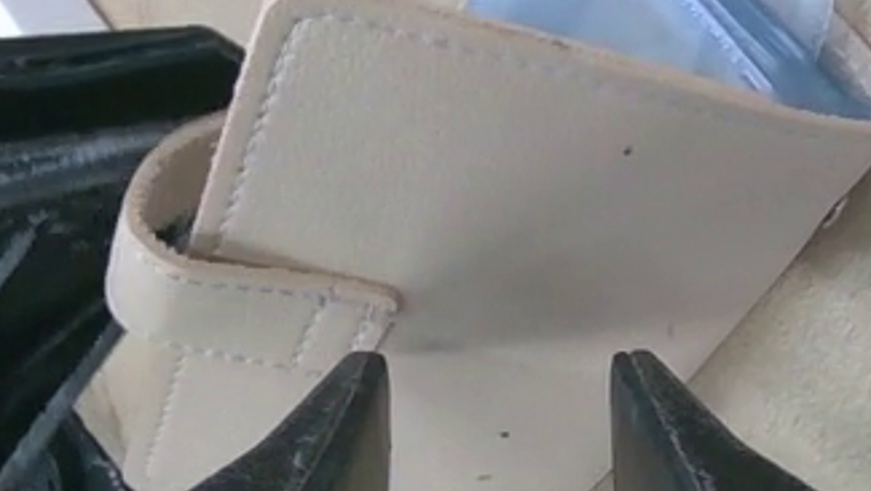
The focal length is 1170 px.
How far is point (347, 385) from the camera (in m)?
0.128
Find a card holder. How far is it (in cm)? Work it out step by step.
Pixel: (483, 199)
Edge pixels: (116, 239), (771, 285)
Size in the image = sqrt((771 - 116)^2 + (285 - 239)^2) = 657 px
Real size: about 8.3 cm
Distance from the camera = focal length * real size / size in the image = 1170 * 8.3 / 657 = 14.8 cm
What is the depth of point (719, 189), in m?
0.140
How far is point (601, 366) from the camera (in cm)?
16.4
